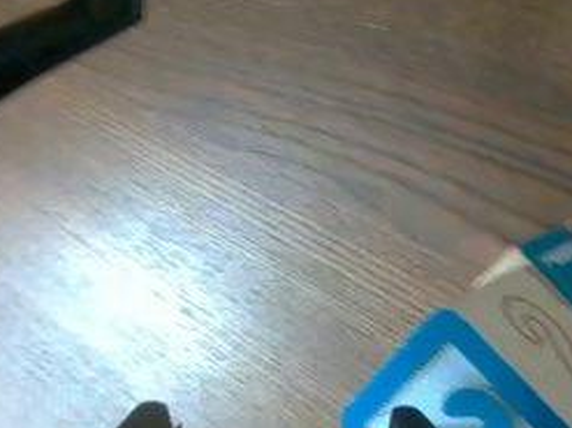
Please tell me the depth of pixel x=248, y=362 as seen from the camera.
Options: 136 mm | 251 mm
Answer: 251 mm
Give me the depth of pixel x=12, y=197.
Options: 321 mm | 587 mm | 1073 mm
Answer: 321 mm
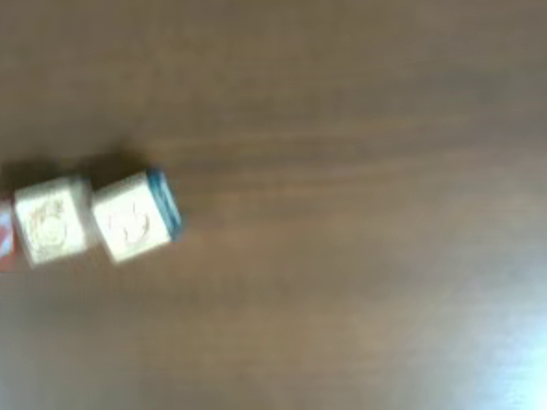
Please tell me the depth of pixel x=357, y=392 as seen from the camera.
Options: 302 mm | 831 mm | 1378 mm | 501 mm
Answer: 302 mm
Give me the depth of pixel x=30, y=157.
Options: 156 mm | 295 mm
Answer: 295 mm
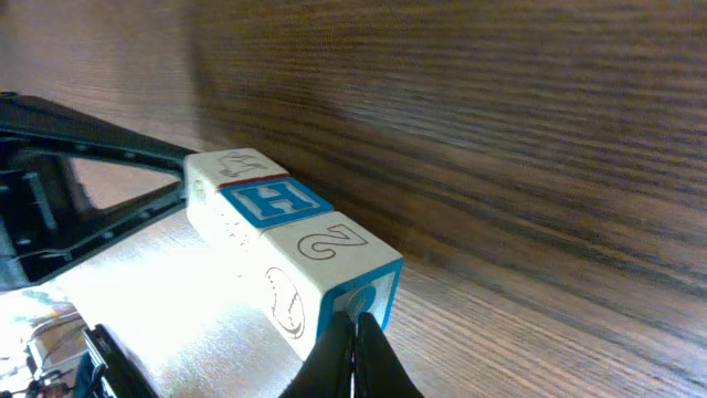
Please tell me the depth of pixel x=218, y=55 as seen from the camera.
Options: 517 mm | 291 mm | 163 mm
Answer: 163 mm
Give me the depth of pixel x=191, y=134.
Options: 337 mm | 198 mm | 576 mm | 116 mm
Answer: 198 mm
